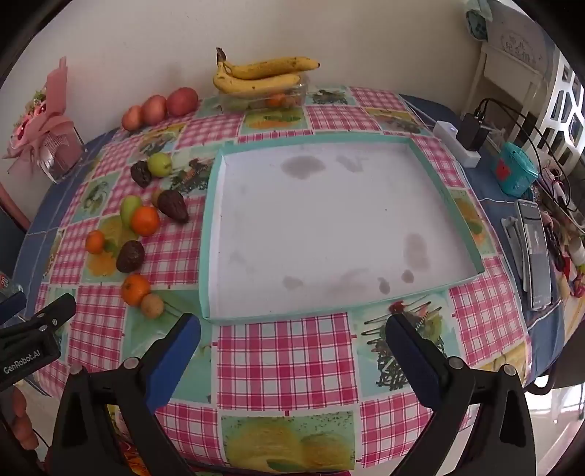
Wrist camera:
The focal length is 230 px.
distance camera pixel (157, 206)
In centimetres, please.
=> approx. 26.3 cm
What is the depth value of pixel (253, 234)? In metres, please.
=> approx. 0.236 m
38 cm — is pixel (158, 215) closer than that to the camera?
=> yep
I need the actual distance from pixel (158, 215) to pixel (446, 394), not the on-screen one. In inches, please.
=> approx. 11.8 in
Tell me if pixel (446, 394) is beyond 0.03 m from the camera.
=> yep
